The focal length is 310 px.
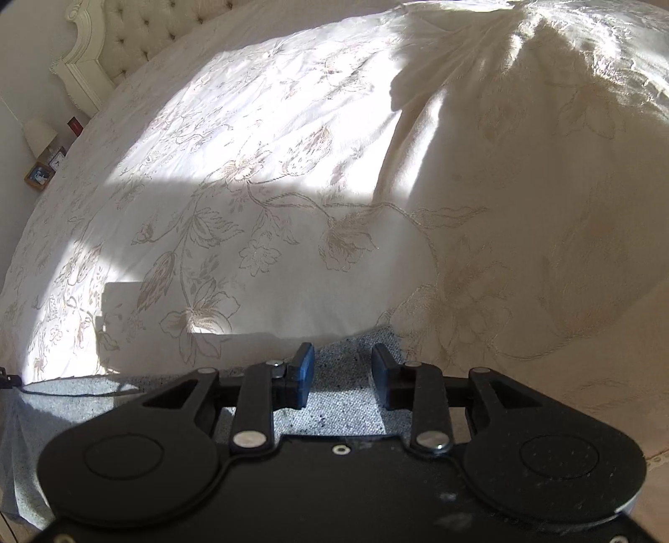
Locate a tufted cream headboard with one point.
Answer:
[138, 29]

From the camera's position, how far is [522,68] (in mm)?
159

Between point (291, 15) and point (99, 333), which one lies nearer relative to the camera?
point (99, 333)

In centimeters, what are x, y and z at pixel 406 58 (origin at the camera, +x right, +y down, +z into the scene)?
(8.0, -27.6, 32.0)

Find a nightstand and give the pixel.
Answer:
(40,167)

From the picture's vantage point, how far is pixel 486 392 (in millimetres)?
74

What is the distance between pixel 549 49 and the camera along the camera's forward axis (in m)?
0.139

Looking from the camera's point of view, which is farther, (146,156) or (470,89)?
(146,156)

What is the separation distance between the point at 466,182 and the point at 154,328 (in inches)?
11.03

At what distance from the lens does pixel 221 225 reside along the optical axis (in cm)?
27.3

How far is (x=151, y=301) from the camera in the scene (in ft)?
0.844

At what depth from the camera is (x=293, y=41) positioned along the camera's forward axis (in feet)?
1.879

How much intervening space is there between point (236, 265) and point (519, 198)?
212 millimetres

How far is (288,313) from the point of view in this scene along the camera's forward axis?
211 millimetres

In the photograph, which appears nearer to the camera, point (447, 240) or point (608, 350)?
point (608, 350)

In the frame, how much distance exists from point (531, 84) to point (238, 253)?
0.853 feet

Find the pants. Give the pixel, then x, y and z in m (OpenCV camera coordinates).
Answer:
(343, 401), at (0.000, 0.064, 0.151)

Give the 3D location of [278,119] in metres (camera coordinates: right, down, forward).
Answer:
(-0.080, -0.191, 0.342)

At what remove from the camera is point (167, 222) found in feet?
1.002

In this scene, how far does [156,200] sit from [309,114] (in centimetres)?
22.0
